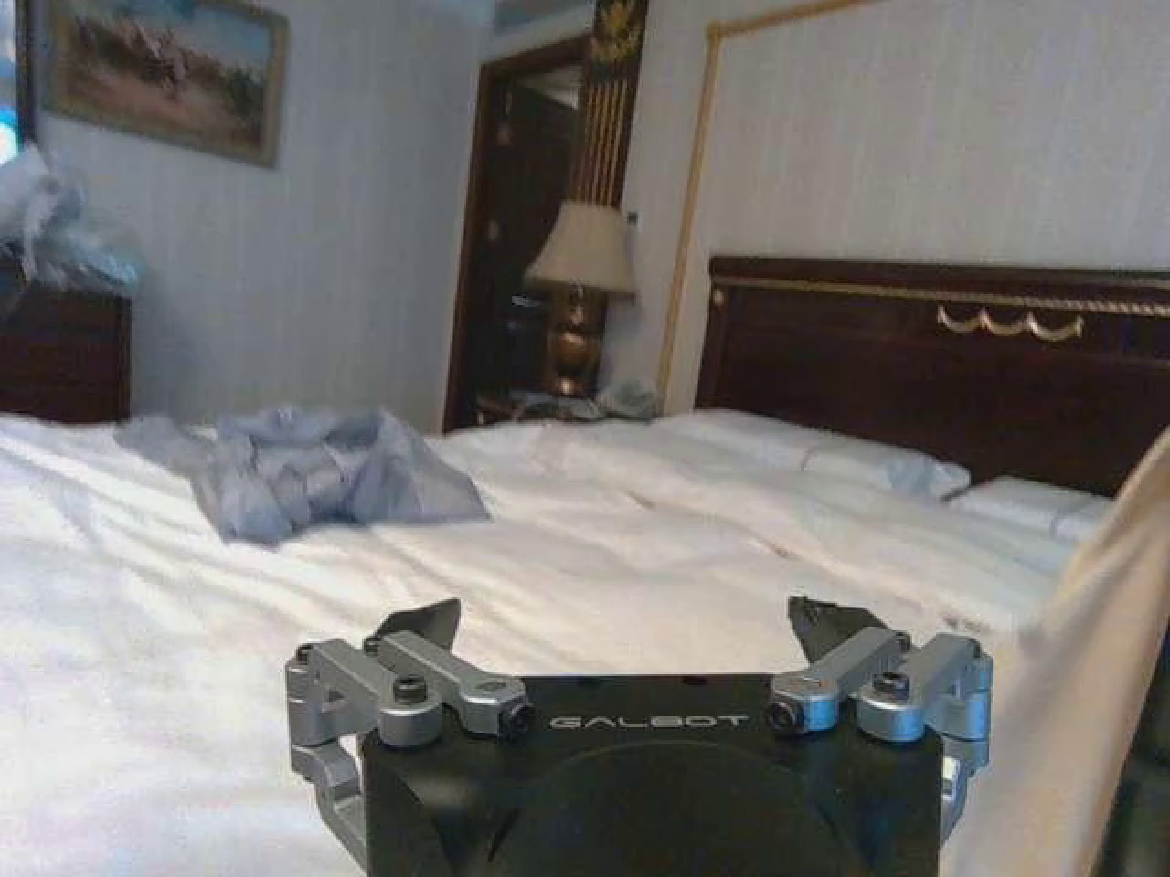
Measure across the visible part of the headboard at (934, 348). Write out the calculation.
Physical size ≈ 52.0 cm
Opposite edges: (931, 454), (938, 264)
Size in pixels = √((938 − 931)² + (454 − 264)²) = 190 px
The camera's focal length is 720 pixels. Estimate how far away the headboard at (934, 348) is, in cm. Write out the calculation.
Distance = focal length × physical size ÷ size in pixels = 720 × 52.0 ÷ 190 = 197.1 cm
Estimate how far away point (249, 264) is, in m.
3.166
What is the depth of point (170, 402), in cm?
308.4
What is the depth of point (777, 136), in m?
2.378
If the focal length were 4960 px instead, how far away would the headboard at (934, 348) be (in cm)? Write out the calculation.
Distance = focal length × physical size ÷ size in pixels = 4960 × 52.0 ÷ 190 = 1357.5 cm
